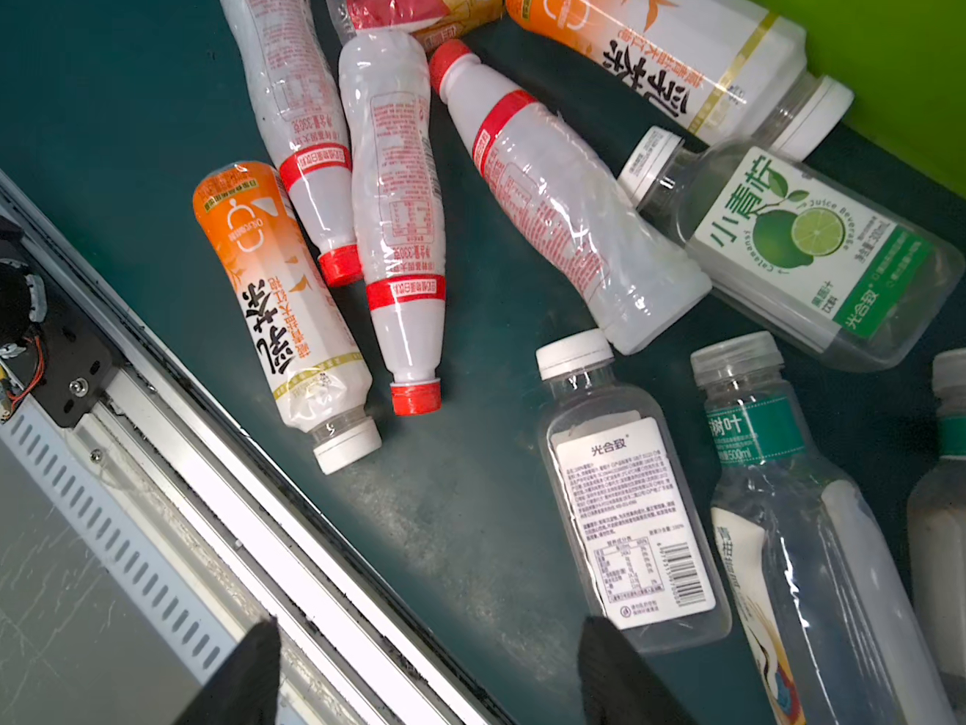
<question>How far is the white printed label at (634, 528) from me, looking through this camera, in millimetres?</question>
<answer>Somewhere near 254 mm.</answer>
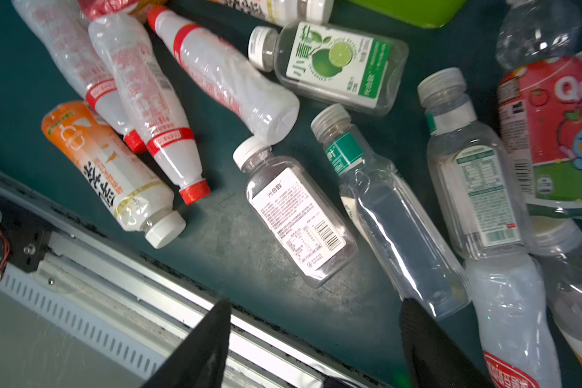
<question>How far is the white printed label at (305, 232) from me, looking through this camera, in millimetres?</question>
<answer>Somewhere near 248 mm.</answer>
